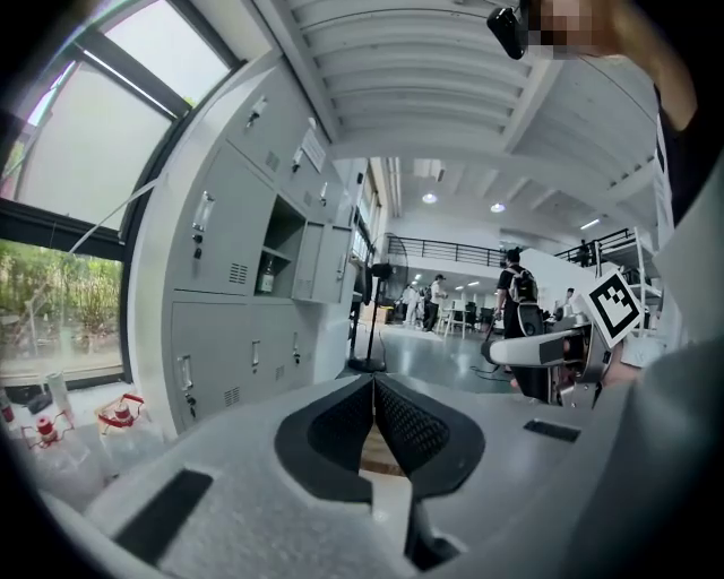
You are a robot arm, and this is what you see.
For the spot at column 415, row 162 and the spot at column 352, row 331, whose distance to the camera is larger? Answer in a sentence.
The more distant is the spot at column 415, row 162.

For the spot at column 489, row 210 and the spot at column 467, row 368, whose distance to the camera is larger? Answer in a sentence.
The more distant is the spot at column 489, row 210.

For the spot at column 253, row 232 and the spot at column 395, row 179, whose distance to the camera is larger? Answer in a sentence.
The more distant is the spot at column 395, row 179.

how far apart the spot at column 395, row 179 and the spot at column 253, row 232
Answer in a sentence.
It comes to 17.5 ft.

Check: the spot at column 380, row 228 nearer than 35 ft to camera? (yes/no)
yes

